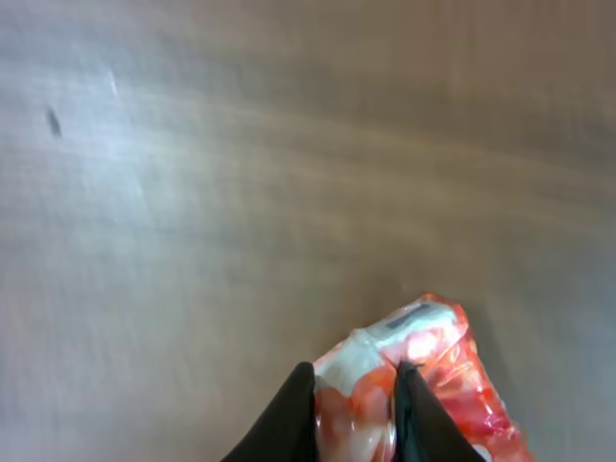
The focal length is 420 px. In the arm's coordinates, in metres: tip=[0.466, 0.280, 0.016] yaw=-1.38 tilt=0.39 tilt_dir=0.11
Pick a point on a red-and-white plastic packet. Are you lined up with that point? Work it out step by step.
Red-and-white plastic packet: pixel (421, 335)
Going straight down, the gripper lands at: (355, 382)
Offset right in the picture: about 0.017 m
Offset up in the picture: about 0.008 m
Picture right, in the arm's axes = (cos(yaw), sin(yaw)) = (cos(-1.38), sin(-1.38)) = (0.190, -0.982)
Picture up, in the arm's axes = (-sin(yaw), cos(yaw)) = (0.982, 0.190)
Move = offset right * picture right + offset up * picture up = 0.017 * (0.190, -0.982) + 0.008 * (0.982, 0.190) = (0.011, -0.015) m
New position = tip + move = (0.466, 0.280) + (0.011, -0.015) = (0.477, 0.265) m
Distance to move = sqrt(0.011^2 + (-0.015)^2) = 0.019 m
Lined up (within 0.02 m)? 0.019 < 0.02, so yes
